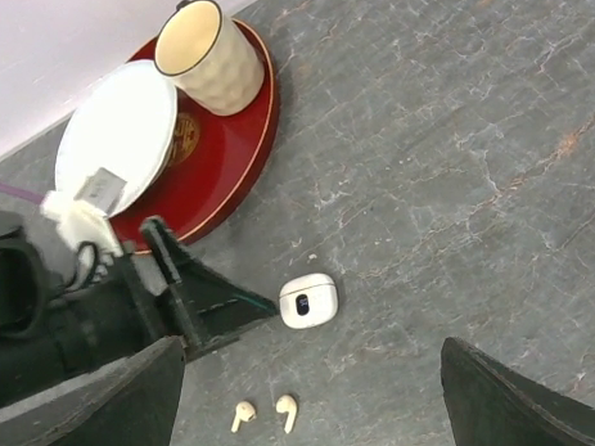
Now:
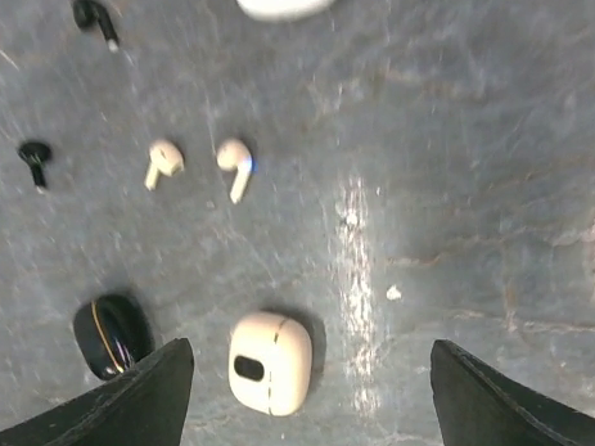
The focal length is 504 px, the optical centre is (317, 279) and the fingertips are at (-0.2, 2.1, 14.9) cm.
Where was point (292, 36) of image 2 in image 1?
[314, 335]
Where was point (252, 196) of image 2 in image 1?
[298, 428]
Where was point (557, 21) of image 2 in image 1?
[445, 312]
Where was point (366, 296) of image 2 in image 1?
out of view
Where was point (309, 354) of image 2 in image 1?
out of view
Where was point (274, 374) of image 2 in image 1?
out of view
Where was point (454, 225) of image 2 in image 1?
[418, 427]
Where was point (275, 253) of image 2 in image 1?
out of view
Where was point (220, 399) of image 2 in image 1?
out of view
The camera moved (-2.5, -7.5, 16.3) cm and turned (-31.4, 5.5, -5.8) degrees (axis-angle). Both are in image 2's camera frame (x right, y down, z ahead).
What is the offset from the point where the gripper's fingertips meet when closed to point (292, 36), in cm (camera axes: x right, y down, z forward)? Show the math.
Match in image 1: (314, 335)
Lens distortion: small
Corrected for the turn = (314, 335) rotated by (31.4, -5.5, 5.8) degrees = (271, 40)
Shift in x = 271 - 292 = -21 px
Pixels from centre = 271 - 317 = -46 px
Depth = (focal length * move right - pixels from centre * move ahead) / shift = (504 * (-2.5) - (-46) * 16.3) / (-21) = (-1260 - (-749.8)) / (-21) = -510.2 / (-21) = 24.3 cm
Right of the camera = (x - centre x) * depth / focal length = (292 - 317) * 24.3 / 504 = -1.2 cm
Down from the camera = (y - centre y) * depth / focal length = (36 - 279) * 24.3 / 504 = -11.7 cm
Offset = (right, down, depth) - fingertips = (-1.2, -11.7, 24.3) - (-0.2, 2.1, 14.9) = (-1.0, -13.8, 9.4) cm
Would closing now pinch that exact spot? no
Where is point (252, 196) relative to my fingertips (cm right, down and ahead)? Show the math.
Match in image 1: (298, 428)
Lens distortion: small
Corrected for the turn = (298, 428) rotated by (31.4, -5.5, 5.8) degrees = (248, 140)
Shift in y = 140 - 196 = -56 px
Pixels from centre = 140 - 279 = -139 px
Depth = (focal length * move down - pixels from centre * move ahead) / shift = (504 * (-7.5) - (-139) * 16.3) / (-56) = (-3780 - (-2265.7)) / (-56) = -1514.3 / (-56) = 27.0 cm
Right of the camera = (x - centre x) * depth / focal length = (252 - 317) * 27.0 / 504 = -3.5 cm
Down from the camera = (y - centre y) * depth / focal length = (196 - 279) * 27.0 / 504 = -4.4 cm
Offset = (right, down, depth) - fingertips = (-3.5, -4.4, 27.0) - (-0.2, 2.1, 14.9) = (-3.3, -6.5, 12.1) cm
Would closing now pinch that exact spot? no
